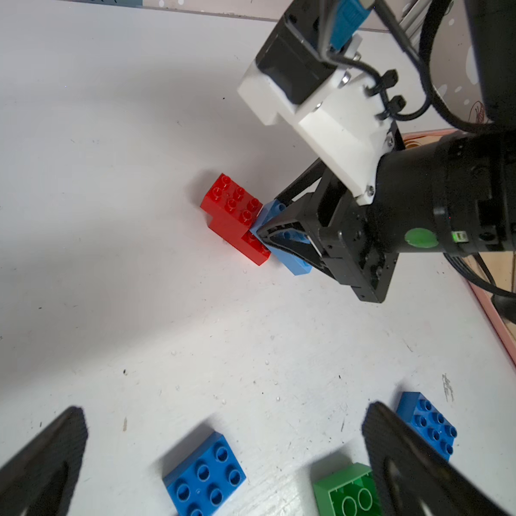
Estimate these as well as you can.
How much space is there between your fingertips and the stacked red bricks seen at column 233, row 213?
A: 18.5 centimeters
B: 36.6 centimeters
A: 18.5 centimeters

